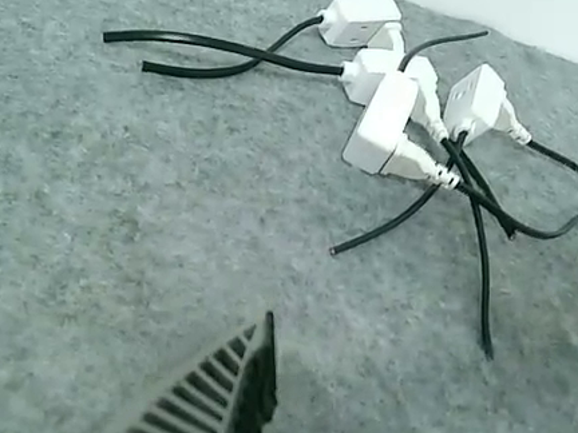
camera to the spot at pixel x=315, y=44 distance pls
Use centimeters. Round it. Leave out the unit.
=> 37
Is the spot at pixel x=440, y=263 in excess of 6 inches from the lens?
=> yes
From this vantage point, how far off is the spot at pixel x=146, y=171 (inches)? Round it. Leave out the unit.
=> 10
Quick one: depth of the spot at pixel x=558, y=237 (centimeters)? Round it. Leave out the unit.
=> 35
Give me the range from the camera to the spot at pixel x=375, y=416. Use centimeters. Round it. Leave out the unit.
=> 22
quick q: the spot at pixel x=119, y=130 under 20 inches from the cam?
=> yes
